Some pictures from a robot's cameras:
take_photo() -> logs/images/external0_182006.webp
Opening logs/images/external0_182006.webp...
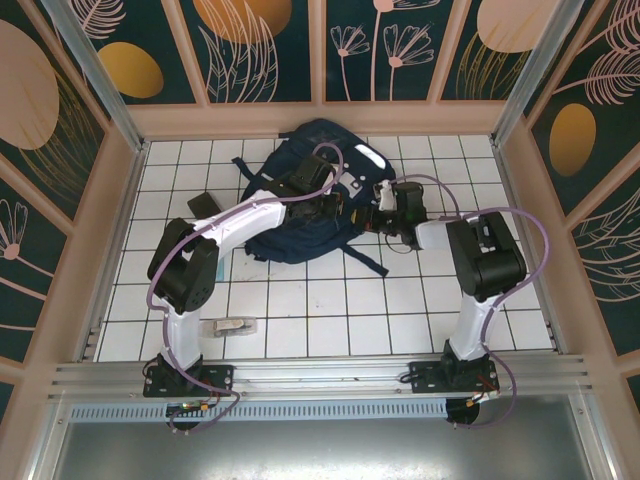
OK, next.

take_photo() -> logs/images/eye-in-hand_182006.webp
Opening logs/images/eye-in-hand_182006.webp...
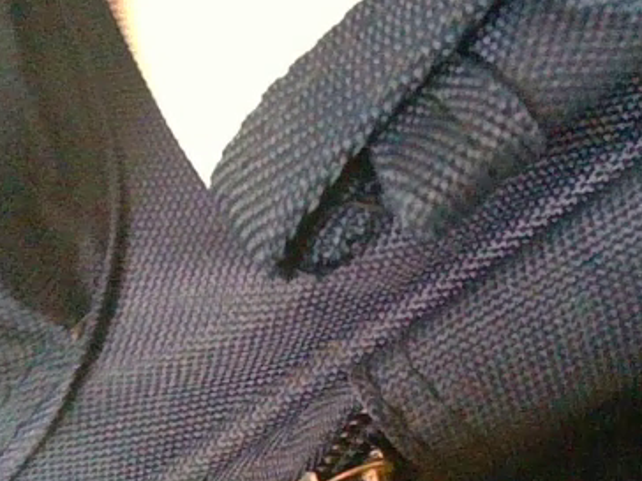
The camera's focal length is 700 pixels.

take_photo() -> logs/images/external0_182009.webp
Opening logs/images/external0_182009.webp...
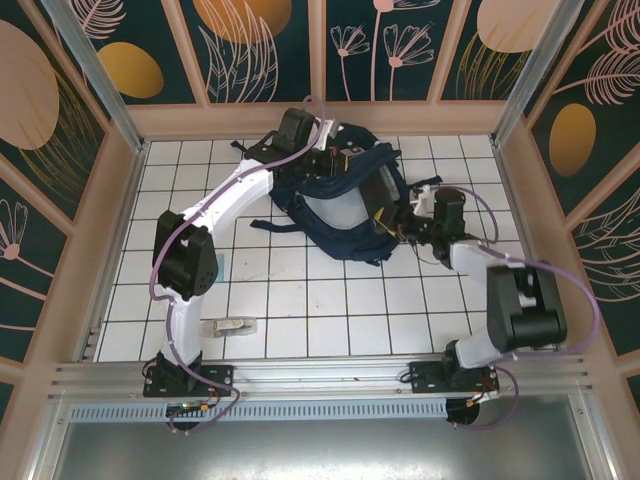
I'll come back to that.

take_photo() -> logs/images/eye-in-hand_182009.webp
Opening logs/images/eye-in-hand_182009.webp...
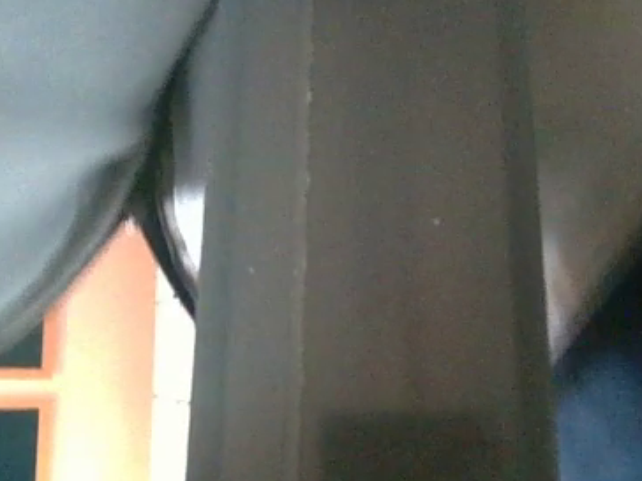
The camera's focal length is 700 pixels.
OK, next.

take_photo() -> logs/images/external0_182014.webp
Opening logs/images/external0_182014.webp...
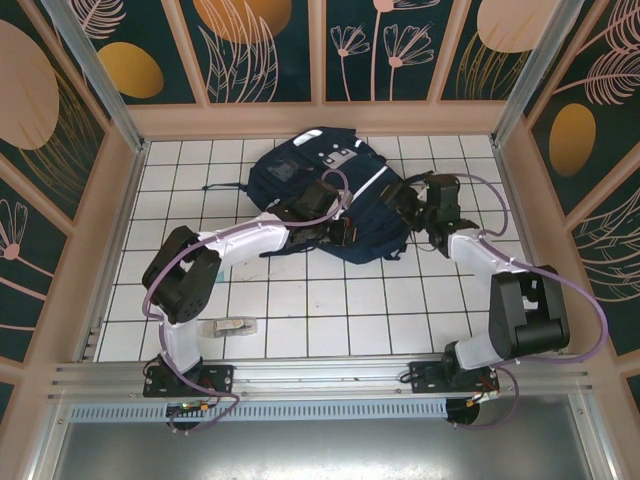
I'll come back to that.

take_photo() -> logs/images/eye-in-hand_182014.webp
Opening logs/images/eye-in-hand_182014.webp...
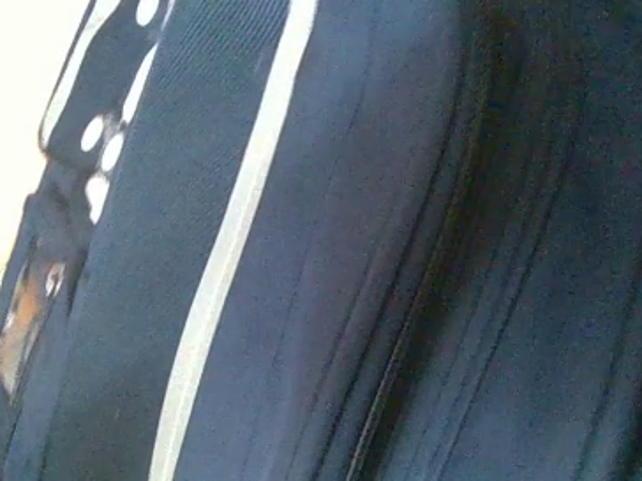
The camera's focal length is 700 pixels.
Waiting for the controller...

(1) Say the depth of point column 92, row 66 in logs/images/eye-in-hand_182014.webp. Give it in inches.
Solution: 13.4 inches.
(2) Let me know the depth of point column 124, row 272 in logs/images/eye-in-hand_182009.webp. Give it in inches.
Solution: 32.2 inches.
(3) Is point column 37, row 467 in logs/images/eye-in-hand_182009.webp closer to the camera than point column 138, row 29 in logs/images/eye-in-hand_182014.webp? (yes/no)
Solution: No.
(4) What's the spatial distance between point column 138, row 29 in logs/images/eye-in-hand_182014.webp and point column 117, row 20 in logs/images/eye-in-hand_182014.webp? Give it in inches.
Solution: 1.3 inches.
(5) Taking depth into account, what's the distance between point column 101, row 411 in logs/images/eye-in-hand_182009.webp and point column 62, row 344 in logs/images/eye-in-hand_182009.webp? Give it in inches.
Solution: 3.4 inches.
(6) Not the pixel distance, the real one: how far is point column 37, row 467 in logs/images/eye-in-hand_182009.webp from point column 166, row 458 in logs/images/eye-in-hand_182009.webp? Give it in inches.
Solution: 6.7 inches.
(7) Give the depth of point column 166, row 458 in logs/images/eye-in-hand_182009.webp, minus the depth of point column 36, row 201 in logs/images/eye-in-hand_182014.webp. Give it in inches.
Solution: 12.3 inches.
